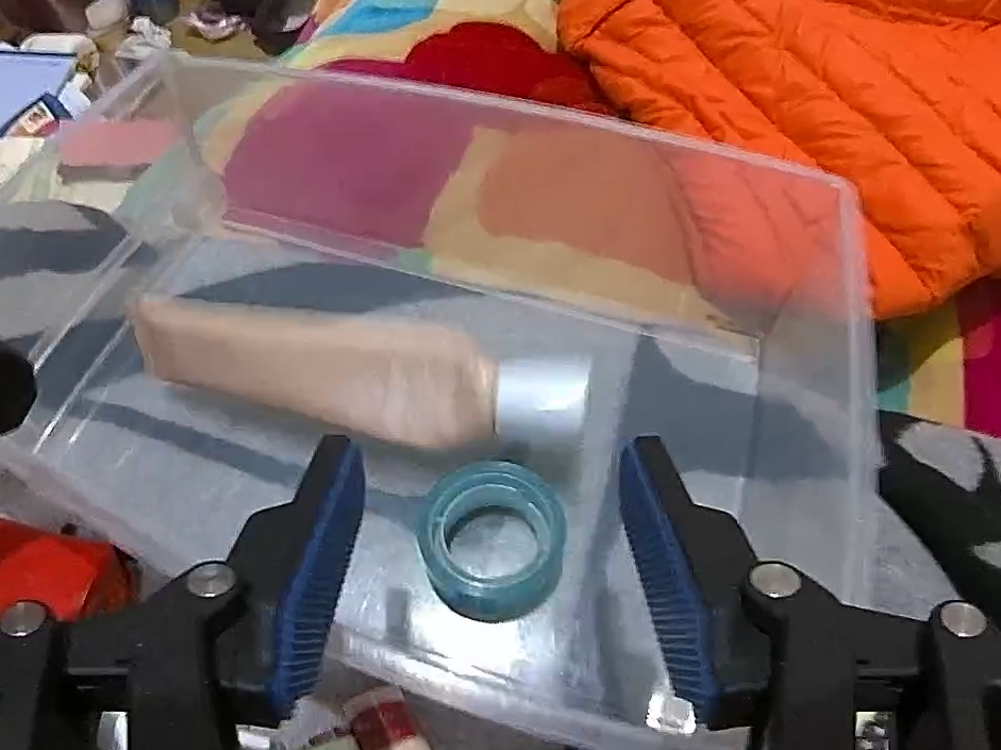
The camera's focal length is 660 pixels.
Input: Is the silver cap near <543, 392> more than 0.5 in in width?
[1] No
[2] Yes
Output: 2
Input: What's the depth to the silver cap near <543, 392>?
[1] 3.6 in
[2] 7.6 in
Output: 2
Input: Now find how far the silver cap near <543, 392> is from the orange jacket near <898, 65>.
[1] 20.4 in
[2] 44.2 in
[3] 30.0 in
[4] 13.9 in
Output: 4
